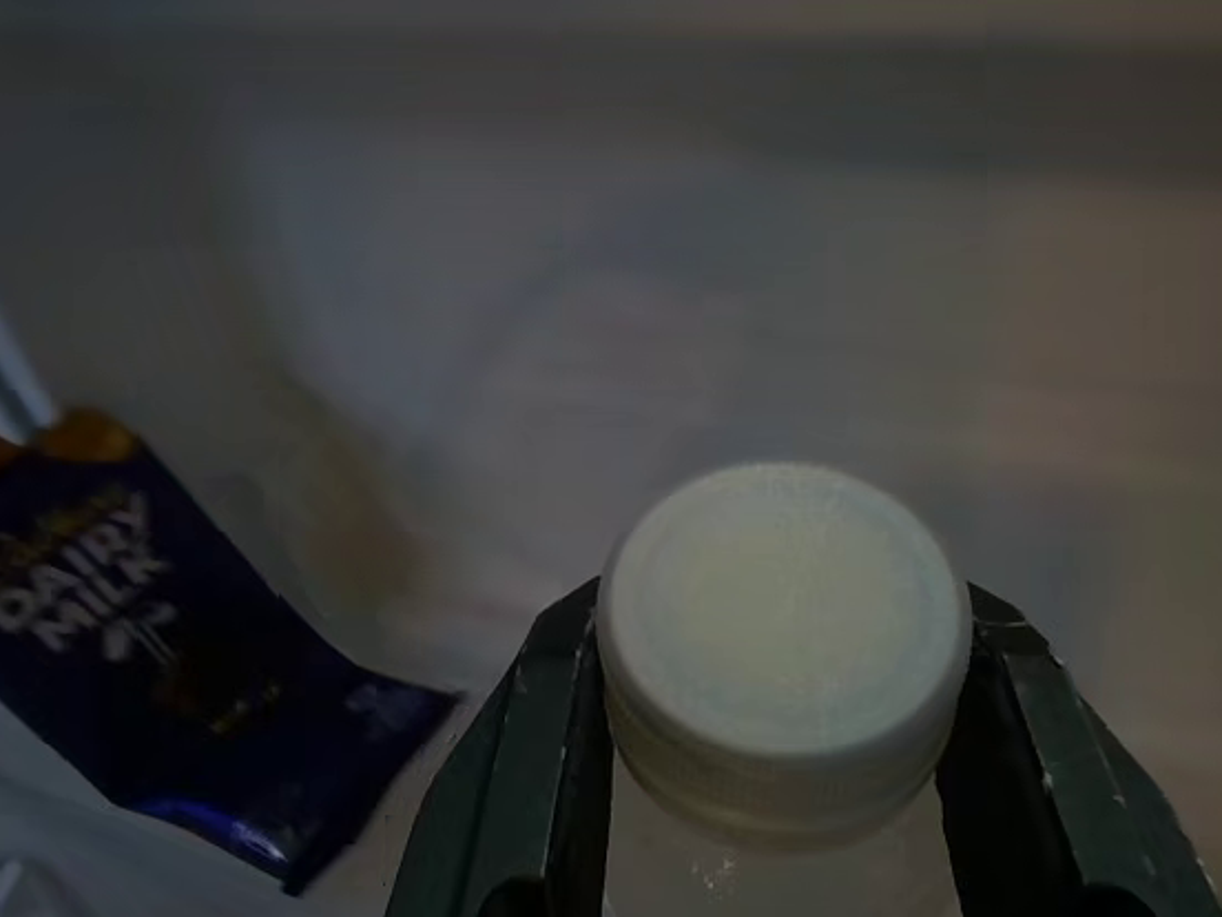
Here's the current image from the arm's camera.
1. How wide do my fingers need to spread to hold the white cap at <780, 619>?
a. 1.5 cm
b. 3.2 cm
b.
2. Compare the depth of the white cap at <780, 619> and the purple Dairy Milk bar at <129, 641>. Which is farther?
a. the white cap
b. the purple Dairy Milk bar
b.
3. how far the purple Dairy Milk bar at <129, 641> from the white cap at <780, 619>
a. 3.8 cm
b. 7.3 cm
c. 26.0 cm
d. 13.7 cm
d.
